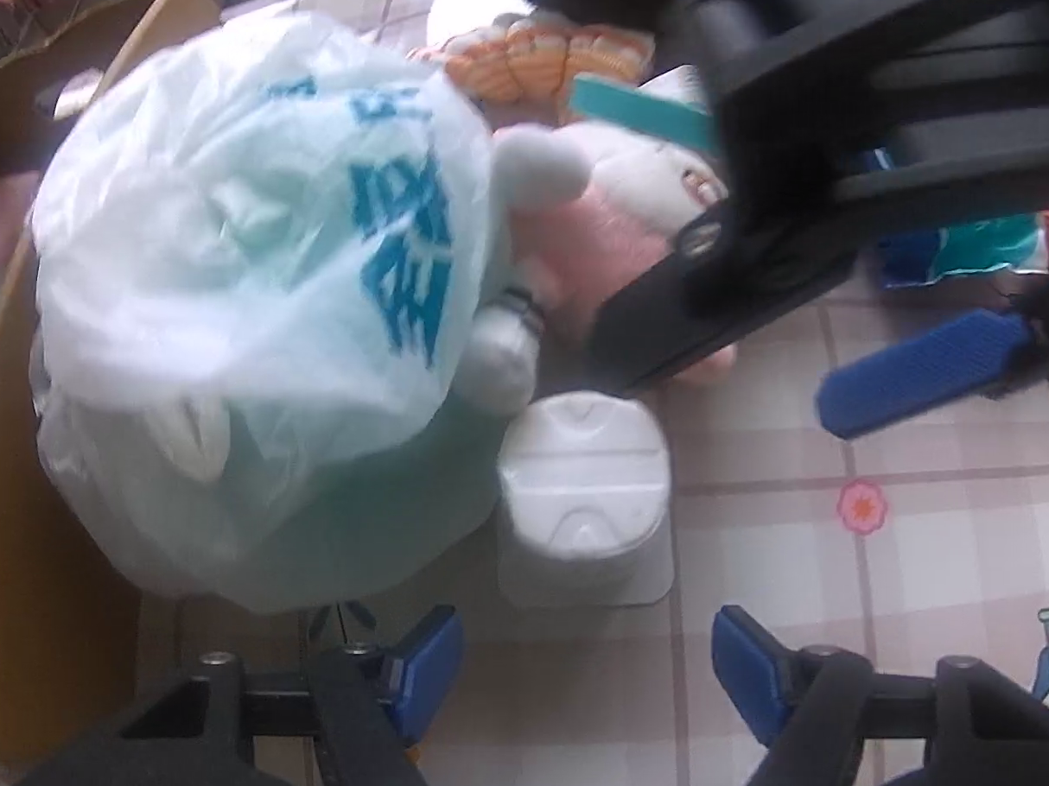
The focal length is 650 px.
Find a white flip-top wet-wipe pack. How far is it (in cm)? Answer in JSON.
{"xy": [581, 493], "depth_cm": 17.3}
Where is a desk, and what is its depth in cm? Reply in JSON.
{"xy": [969, 484], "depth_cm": 23.2}
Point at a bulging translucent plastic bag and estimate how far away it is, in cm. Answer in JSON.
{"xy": [253, 330], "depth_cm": 10.9}
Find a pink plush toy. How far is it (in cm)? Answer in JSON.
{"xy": [607, 225], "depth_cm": 17.6}
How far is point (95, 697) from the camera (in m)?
0.206
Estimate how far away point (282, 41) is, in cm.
16.9
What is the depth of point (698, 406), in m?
0.245
